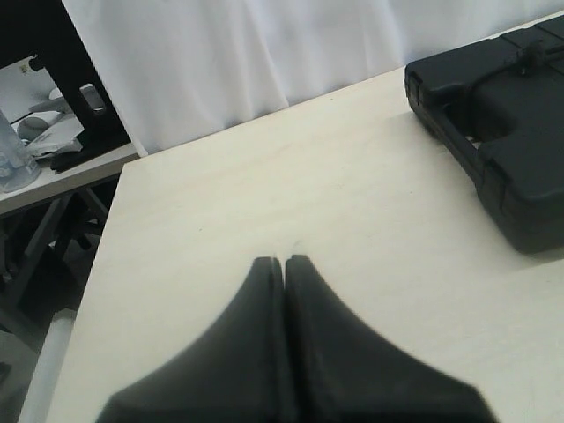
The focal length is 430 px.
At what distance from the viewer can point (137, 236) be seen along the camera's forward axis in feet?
1.666

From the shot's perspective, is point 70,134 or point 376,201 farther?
point 70,134

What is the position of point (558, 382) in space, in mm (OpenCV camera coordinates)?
(159, 109, 250)

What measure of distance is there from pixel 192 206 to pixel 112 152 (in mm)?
279

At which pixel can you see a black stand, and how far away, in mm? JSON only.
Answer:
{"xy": [62, 78], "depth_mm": 732}

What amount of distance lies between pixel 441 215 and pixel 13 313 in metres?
0.783

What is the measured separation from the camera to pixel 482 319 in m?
0.295

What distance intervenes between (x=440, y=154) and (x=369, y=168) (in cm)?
7.4

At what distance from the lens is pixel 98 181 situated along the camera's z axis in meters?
0.715

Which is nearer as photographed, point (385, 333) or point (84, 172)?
point (385, 333)

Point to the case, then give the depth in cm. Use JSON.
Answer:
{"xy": [501, 114], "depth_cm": 38.8}

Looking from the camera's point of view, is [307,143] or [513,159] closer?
[513,159]

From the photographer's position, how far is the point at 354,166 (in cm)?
49.0

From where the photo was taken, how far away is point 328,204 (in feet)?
1.468

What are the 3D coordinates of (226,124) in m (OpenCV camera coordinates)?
(-0.084, -0.104, 0.670)

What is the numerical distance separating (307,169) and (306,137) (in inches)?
3.17

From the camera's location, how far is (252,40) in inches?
23.79

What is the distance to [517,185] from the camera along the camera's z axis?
0.309m

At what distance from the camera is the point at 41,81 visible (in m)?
1.052
